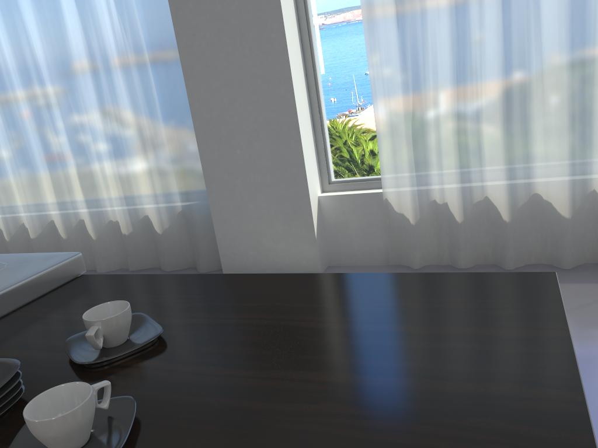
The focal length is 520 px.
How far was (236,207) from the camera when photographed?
3525 mm

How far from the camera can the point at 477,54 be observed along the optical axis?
2.82 meters

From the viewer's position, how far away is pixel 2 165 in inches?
170

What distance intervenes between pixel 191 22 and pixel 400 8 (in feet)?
4.24

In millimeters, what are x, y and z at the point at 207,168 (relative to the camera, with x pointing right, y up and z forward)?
(-620, 378, 3512)

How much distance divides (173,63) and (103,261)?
5.59ft

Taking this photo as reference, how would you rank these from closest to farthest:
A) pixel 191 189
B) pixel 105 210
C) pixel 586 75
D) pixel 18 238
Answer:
pixel 586 75 < pixel 191 189 < pixel 105 210 < pixel 18 238

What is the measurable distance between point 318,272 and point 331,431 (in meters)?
2.86

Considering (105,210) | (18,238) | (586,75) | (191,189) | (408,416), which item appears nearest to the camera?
(408,416)

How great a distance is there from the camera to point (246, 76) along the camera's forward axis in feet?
10.6

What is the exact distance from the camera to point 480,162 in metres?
2.97

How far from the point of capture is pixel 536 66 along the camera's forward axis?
273 centimetres

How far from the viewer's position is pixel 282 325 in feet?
2.86

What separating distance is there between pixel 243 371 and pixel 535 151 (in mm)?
2606

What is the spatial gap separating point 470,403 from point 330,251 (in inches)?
116

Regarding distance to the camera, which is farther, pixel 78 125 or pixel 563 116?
pixel 78 125

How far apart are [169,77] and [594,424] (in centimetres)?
302

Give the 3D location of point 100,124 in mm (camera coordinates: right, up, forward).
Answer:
(-1443, 725, 3771)

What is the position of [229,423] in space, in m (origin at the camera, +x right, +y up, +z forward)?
(-0.09, -0.24, 0.63)

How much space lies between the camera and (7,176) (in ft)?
14.3

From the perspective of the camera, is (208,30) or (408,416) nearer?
(408,416)

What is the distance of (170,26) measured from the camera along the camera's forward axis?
133 inches

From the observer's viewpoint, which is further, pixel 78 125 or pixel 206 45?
pixel 78 125
